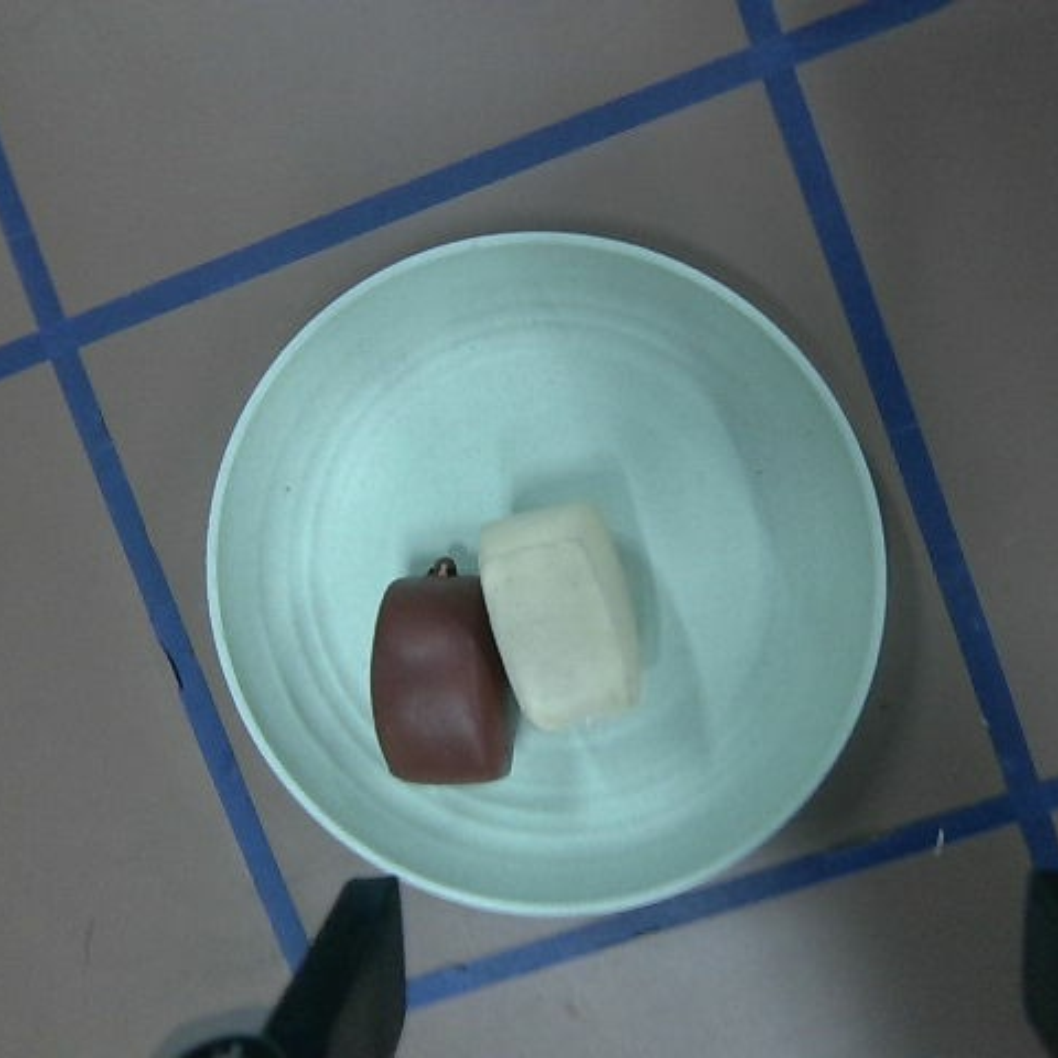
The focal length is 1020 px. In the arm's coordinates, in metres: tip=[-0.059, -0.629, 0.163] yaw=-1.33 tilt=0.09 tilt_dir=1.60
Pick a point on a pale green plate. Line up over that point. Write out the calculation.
Pale green plate: pixel (497, 375)
Going straight down, the gripper lands at: (714, 672)
Error right in the image ≈ -0.067 m
Error up in the image ≈ 0.093 m
Image right, in the arm's axes = (cos(yaw), sin(yaw)) = (cos(-1.33), sin(-1.33)) = (0.238, -0.971)
Image up, in the arm's axes = (-sin(yaw), cos(yaw)) = (0.971, 0.238)
Move = error right * image right + error up * image up = -0.067 * (0.238, -0.971) + 0.093 * (0.971, 0.238) = (0.074, 0.087) m
Target = tip + move = (-0.059, -0.629) + (0.074, 0.087) = (0.015, -0.542) m
Length of the move = sqrt(0.074^2 + 0.087^2) = 0.114 m
Lined up to begin with (within 0.02 m)? 0.114 >= 0.02, so no
